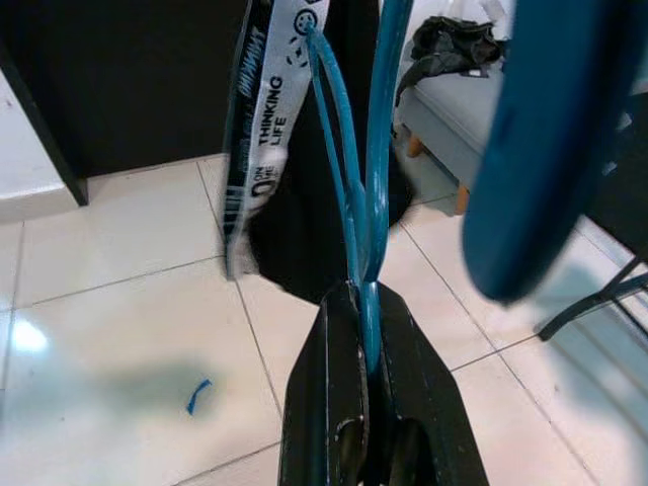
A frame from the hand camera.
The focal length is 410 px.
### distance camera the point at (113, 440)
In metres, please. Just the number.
0.802

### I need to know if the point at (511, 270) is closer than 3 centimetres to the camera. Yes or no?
no

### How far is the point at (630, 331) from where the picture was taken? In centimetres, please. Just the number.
94.4

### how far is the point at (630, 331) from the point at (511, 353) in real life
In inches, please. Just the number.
11.3

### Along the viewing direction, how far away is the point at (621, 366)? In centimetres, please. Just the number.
89.3

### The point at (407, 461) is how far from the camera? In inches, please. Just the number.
2.6

